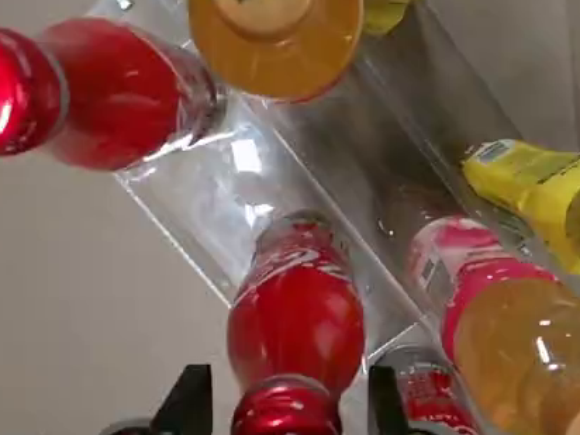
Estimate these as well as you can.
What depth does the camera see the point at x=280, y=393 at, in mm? 136 mm
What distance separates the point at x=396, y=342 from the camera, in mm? 319 mm
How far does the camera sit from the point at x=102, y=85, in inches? 6.0 in
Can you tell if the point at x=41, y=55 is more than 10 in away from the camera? No
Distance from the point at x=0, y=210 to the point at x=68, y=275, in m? 0.076 m
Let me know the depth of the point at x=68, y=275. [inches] 18.6 in
